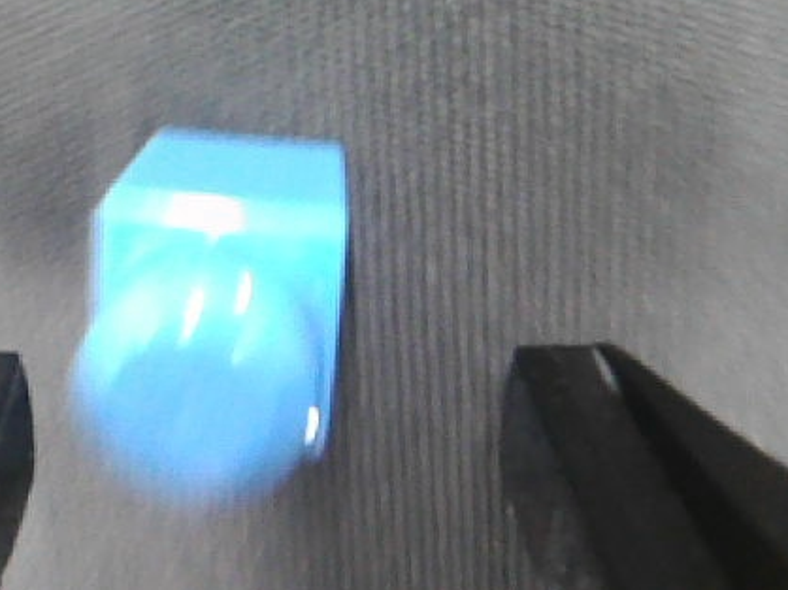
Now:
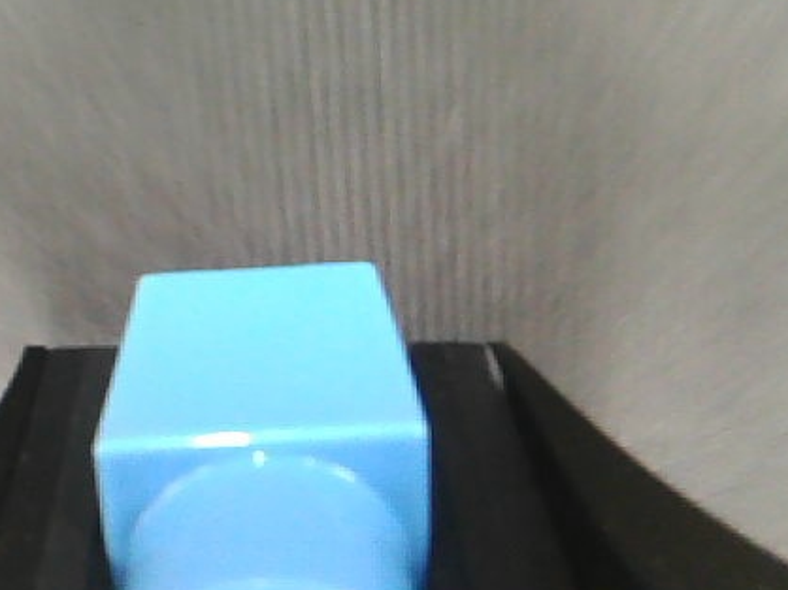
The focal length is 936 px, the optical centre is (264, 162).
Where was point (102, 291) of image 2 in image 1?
[113, 152]
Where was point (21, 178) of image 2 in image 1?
[40, 38]
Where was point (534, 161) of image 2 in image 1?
[527, 27]
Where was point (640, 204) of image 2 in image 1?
[630, 71]
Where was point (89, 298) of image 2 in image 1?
[101, 159]
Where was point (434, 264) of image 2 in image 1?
[430, 131]
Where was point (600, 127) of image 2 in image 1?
out of view
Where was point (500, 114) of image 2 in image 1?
out of view
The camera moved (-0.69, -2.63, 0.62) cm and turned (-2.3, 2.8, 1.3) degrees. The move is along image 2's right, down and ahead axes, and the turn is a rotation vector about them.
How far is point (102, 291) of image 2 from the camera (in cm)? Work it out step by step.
In image 1: (113, 152)
Lens distortion: small
With the camera's turn undone = (113, 152) rotated by (2.3, -2.8, -1.3) degrees = (65, 118)
Shift in y = 118 - 291 = -173 px
Pixels from centre = 118 - 162 = -44 px
Depth = (focal length * move down - pixels from centre * move ahead) / shift = (936 * (-2.63) - (-44) * 0.62) / (-173) = (-2461.68 - (-27.28)) / (-173) = -2434.4 / (-173) = 14.1 cm
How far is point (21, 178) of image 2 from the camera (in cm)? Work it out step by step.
In image 1: (40, 38)
Lens distortion: small
With the camera's turn undone = (40, 38) rotated by (2.3, -2.8, -1.3) degrees = (-14, 3)
Shift in y = 3 - 178 = -175 px
Pixels from centre = 3 - 162 = -159 px
Depth = (focal length * move down - pixels from centre * move ahead) / shift = (936 * (-2.63) - (-159) * 0.62) / (-175) = (-2461.68 - (-98.58)) / (-175) = -2363.1 / (-175) = 13.5 cm
